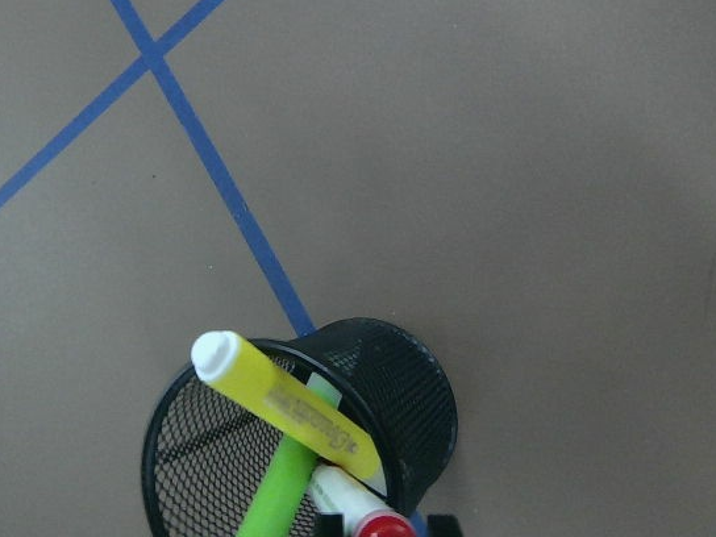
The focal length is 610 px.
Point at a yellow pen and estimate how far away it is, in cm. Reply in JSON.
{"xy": [230, 365], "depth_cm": 17.3}
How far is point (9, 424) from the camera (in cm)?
35.9
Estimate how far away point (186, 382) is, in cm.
20.1
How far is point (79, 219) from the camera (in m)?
0.34
